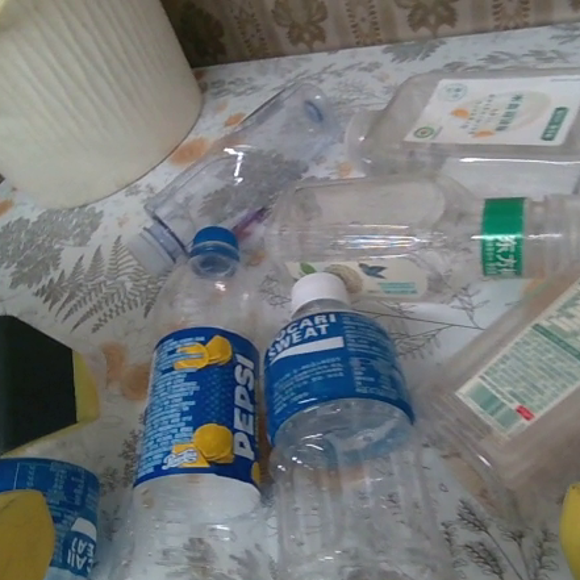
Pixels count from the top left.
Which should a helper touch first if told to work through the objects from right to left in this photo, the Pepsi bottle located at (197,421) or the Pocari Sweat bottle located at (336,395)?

The Pocari Sweat bottle

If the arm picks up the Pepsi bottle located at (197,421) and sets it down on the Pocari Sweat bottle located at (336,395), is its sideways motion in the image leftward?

No

